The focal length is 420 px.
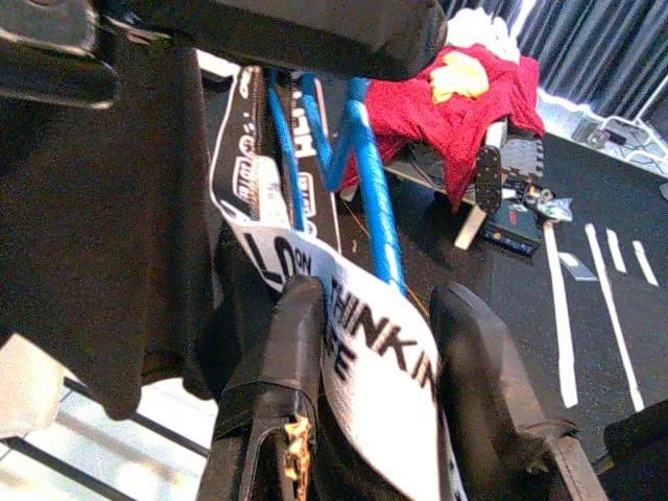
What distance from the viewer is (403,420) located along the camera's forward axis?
7.2cm

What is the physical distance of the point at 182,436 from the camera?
2.693 ft

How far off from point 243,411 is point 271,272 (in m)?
0.079

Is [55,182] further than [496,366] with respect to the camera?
Yes

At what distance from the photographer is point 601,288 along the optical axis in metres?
1.463

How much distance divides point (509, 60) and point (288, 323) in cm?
158.2

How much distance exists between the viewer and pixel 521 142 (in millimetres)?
1208

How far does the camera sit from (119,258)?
0.372 metres

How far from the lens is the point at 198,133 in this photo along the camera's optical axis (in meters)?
0.344

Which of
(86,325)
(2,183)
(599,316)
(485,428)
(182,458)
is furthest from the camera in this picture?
(599,316)

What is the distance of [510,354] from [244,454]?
4.6 cm

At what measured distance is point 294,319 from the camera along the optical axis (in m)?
0.080

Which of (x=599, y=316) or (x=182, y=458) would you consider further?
(x=599, y=316)

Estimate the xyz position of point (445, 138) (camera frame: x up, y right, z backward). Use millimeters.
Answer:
(287, 295, -1115)

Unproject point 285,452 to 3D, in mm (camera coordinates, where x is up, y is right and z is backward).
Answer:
(-30, -7, -61)

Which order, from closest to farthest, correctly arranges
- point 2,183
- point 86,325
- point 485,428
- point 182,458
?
1. point 485,428
2. point 2,183
3. point 86,325
4. point 182,458

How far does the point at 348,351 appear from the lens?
7.9 cm

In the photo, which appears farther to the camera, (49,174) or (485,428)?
(49,174)

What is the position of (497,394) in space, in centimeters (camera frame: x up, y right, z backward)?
(-2.3, 2.6, -6.7)

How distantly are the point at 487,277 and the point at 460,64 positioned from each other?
0.658 m

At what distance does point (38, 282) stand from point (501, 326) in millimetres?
386

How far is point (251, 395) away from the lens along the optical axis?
6.7 cm

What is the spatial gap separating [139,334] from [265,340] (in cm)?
40.3
